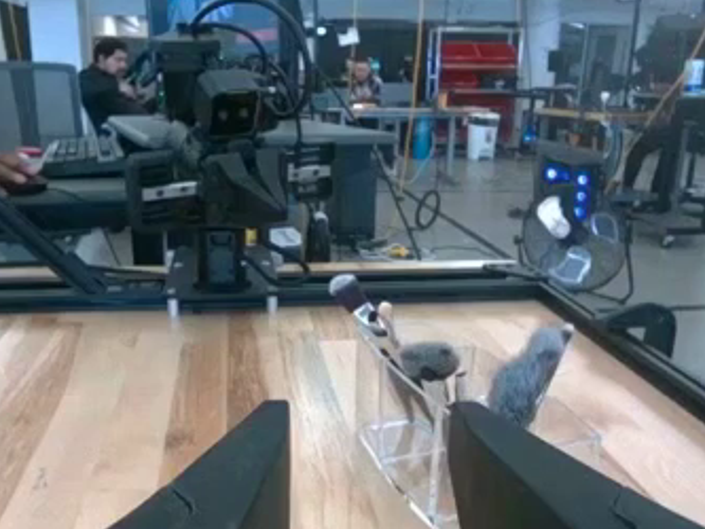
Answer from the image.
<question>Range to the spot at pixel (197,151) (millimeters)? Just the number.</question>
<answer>560</answer>
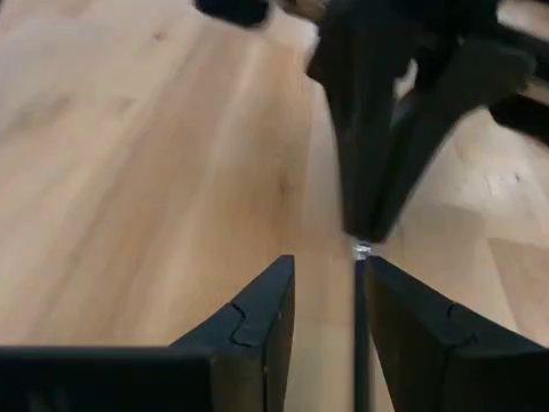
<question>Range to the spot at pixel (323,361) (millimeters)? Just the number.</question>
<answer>120</answer>
